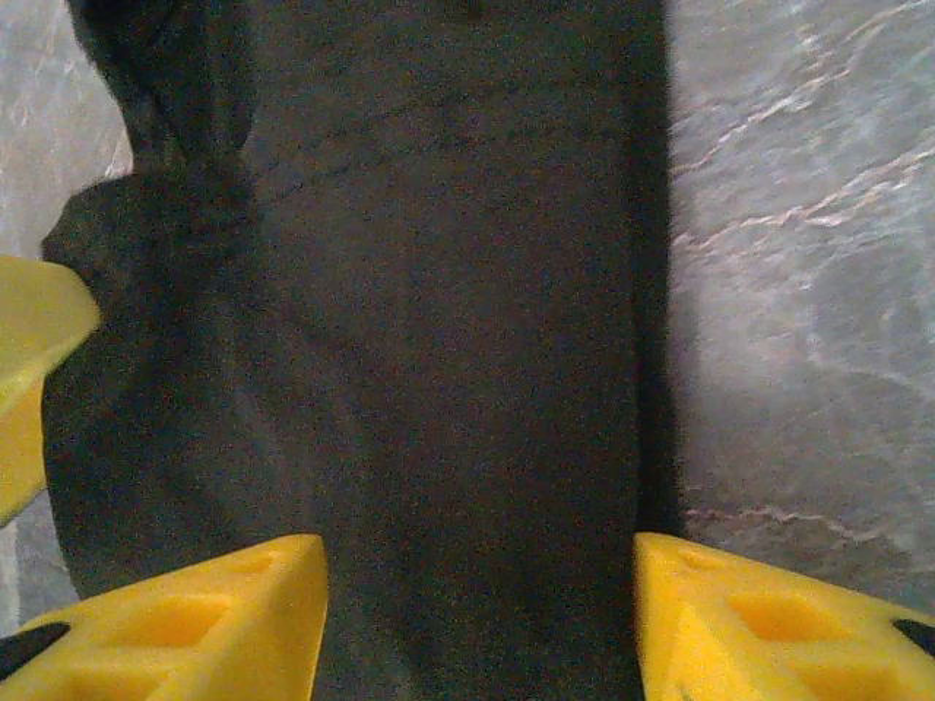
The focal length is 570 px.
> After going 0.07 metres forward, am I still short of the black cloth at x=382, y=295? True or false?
false
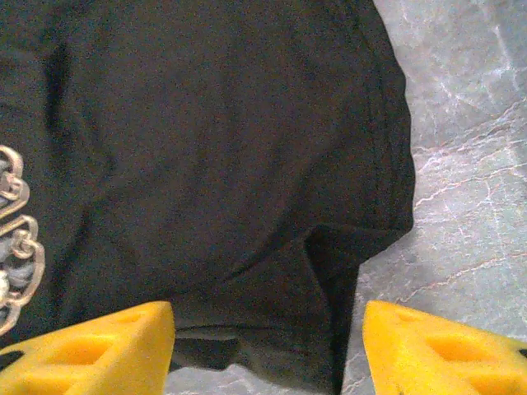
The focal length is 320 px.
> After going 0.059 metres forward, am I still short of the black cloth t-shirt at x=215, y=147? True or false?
true
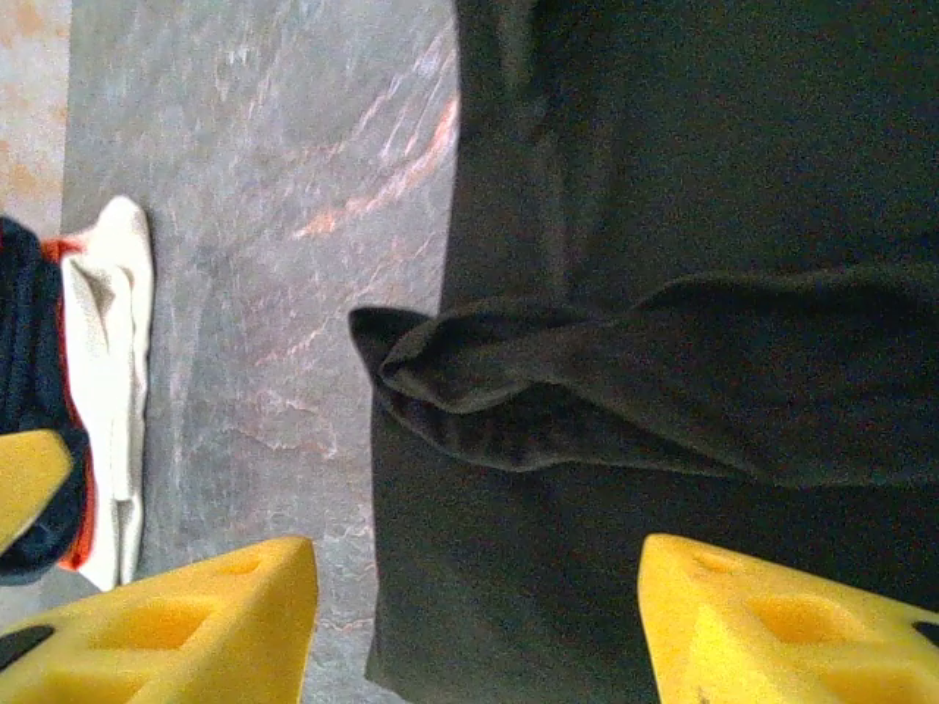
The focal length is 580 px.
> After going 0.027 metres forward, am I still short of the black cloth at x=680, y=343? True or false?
true
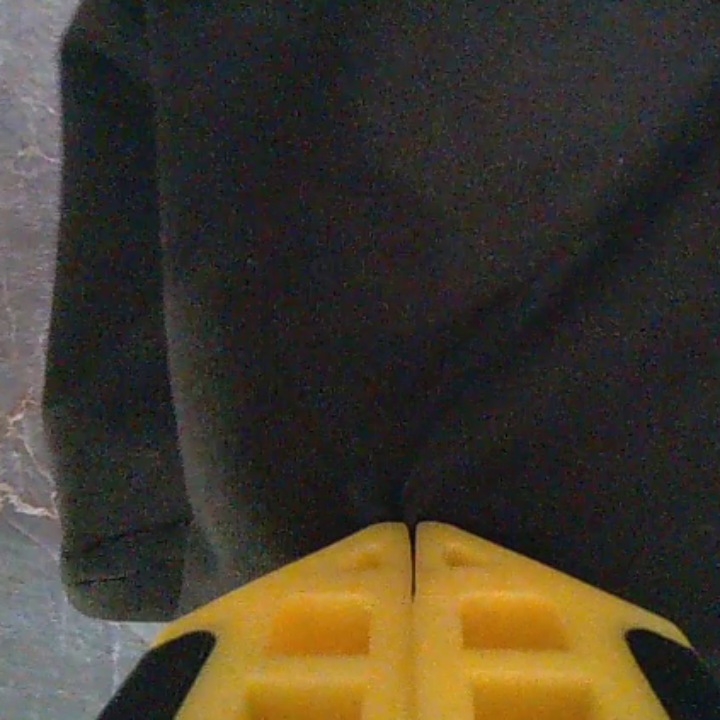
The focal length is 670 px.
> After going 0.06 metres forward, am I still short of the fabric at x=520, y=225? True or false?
false
